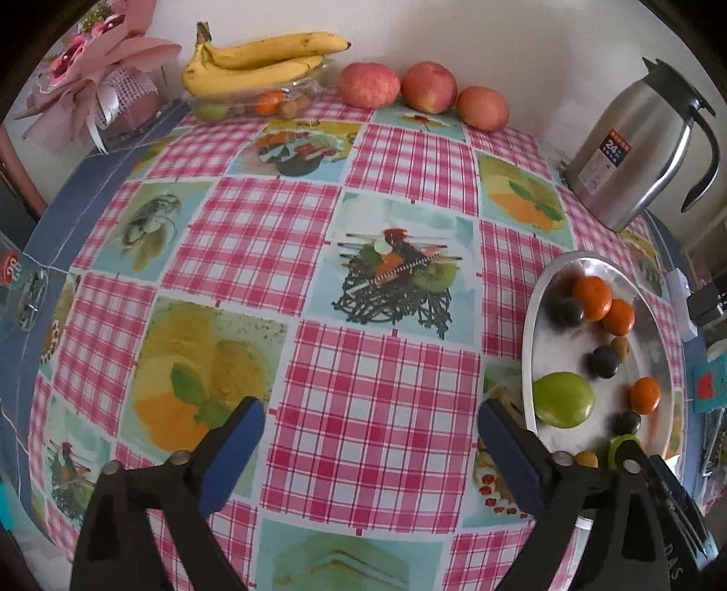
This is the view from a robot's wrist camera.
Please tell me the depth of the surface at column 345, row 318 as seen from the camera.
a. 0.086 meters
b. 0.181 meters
b
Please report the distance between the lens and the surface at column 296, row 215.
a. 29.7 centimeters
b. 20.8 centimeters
b
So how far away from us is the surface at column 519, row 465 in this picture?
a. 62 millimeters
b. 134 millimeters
a
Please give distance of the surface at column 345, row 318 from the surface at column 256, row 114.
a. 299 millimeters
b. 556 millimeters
a
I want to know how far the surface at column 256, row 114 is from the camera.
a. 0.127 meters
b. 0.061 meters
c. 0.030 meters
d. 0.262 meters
d
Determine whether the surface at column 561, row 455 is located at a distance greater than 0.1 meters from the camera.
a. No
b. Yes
a
